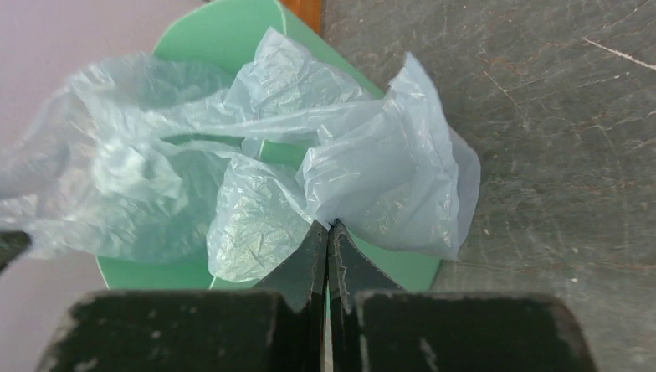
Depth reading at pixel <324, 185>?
From the lens, pixel <324, 185> is about 13.6 cm away.

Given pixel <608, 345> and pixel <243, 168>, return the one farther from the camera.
Between pixel <608, 345> and pixel <243, 168>, the greater distance from the camera belongs to pixel <608, 345>.

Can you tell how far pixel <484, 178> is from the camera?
Pixel <484, 178> lies at roughly 35.5 cm from the camera.

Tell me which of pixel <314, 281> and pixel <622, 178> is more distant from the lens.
Of the pair pixel <314, 281> and pixel <622, 178>, the one farther out is pixel <622, 178>.

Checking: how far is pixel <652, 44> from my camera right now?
From the viewpoint of this photo, pixel <652, 44> is 28.9 cm away.

